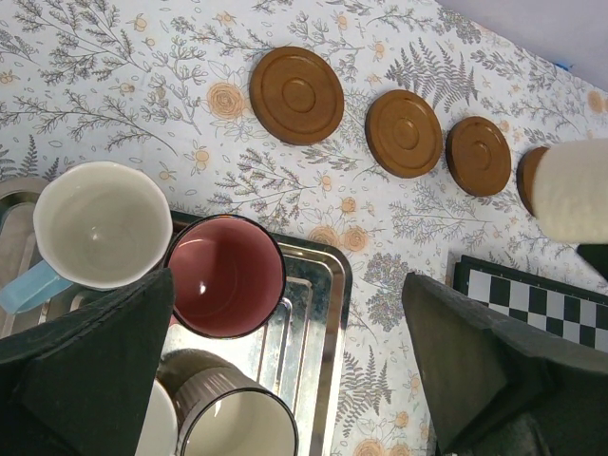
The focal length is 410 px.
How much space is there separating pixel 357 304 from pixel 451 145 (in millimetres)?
244

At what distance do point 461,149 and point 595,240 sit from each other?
0.681ft

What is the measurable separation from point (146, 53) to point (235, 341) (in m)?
0.29

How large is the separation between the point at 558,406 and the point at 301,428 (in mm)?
391

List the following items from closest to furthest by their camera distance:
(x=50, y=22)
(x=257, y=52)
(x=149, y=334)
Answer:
1. (x=149, y=334)
2. (x=50, y=22)
3. (x=257, y=52)

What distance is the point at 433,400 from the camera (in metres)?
0.12

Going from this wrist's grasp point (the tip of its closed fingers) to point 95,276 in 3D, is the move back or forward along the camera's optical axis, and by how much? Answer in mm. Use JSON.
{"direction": "forward", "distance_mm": 117}

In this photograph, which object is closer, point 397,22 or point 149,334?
point 149,334

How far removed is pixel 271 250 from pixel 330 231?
0.15 m

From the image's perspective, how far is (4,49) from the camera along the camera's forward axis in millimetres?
343

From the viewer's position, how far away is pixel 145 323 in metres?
0.12

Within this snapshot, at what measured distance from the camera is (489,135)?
56.3 centimetres

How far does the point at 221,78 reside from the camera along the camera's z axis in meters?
0.42

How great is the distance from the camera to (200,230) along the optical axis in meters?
0.33

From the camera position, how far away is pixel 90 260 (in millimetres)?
342

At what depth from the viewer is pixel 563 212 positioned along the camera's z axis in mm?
380

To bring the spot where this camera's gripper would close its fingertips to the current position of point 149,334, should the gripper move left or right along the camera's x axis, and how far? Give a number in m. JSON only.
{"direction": "left", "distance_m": 0.042}

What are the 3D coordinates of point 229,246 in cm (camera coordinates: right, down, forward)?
(-7.0, 1.7, 37.9)

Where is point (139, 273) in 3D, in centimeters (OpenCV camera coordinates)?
(-11.0, 3.0, 26.8)

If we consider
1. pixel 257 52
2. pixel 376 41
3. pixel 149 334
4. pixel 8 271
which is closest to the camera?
pixel 149 334

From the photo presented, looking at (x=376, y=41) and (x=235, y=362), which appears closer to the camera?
(x=235, y=362)

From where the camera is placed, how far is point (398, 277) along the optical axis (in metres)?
0.48

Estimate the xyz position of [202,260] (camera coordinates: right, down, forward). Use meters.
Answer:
(-0.098, 0.032, 0.391)

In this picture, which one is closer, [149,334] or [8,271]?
[149,334]

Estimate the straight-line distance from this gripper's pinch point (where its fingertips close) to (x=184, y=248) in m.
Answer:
0.26

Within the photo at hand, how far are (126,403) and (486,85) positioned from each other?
62.5cm

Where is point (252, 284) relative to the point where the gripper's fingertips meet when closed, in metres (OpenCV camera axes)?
(-0.041, 0.031, 0.220)
